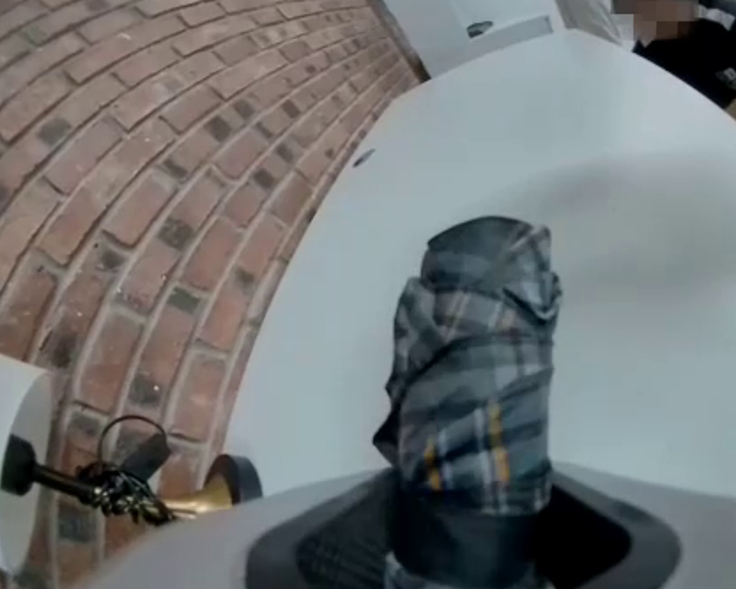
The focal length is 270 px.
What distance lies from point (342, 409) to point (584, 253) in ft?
0.694

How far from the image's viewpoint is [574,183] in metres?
0.170

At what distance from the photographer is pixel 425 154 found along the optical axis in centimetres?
37.4

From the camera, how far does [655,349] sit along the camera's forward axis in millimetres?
80

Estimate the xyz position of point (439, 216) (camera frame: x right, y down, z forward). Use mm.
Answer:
(68, -79, 259)

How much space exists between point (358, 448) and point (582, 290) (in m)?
0.184

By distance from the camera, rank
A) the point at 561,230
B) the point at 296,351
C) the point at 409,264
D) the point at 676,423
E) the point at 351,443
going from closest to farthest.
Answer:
the point at 676,423 → the point at 561,230 → the point at 351,443 → the point at 409,264 → the point at 296,351

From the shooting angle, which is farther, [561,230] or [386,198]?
[386,198]

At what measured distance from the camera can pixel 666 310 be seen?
83 millimetres

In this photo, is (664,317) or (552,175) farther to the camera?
(552,175)

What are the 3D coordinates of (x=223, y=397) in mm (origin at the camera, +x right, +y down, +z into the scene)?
(-198, 128, 342)

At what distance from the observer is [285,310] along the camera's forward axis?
1.233ft

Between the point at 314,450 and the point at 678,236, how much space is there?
30.8cm

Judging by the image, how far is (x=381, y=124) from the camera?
0.672m

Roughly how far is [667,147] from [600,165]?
0.218ft

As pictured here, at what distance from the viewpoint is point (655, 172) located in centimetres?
12.2

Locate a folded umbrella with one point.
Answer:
[476,400]

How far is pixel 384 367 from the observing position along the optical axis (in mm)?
199
